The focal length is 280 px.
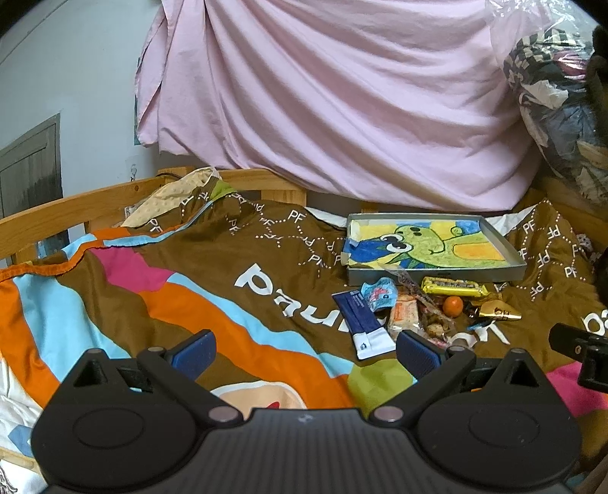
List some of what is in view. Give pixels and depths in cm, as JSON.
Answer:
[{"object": "dark blue packet", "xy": [361, 323], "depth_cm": 34.2}, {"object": "yellow bar", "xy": [454, 286], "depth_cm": 38.8}, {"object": "gold wrapper", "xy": [498, 314], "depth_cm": 31.5}, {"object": "pink sheet", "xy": [342, 95], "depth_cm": 61.8}, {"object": "shallow grey tray", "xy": [437, 272], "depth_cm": 44.1}, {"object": "wooden bed rail", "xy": [76, 205], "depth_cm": 38.9}]

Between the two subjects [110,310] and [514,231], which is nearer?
[110,310]

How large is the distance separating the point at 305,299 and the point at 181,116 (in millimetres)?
607

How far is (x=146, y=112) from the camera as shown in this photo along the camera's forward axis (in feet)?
1.99

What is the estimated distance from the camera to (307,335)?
322 mm

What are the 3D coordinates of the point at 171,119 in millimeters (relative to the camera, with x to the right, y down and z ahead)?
(-367, -389, 626)

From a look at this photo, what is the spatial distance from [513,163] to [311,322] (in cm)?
73.1

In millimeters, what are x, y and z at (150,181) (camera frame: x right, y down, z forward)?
(-402, -210, 624)

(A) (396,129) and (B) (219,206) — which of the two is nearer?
(B) (219,206)

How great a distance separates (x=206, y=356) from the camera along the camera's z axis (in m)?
0.12

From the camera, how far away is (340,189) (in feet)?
2.21

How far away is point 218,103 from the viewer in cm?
65.6

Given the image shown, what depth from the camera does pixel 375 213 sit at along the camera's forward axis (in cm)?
71.4

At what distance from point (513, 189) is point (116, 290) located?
910mm

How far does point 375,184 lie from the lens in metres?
0.66

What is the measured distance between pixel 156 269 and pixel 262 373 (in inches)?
8.19

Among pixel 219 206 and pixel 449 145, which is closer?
pixel 219 206

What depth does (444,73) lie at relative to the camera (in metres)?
0.58
